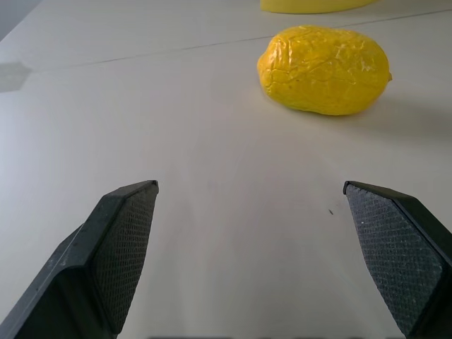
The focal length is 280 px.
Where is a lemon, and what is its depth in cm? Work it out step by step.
Position in the image: (323, 70)
Opposite edges: (258, 60), (389, 80)
Size in pixels = sqrt((389 - 258)^2 + (80 - 60)^2) = 133 px
True size ≈ 8.2 cm
Distance from the camera = focal length * true size / size in pixels = 280 * 8.2 / 133 = 17.3 cm
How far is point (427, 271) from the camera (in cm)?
6.1
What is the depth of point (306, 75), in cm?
16.9
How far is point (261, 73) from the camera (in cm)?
18.8
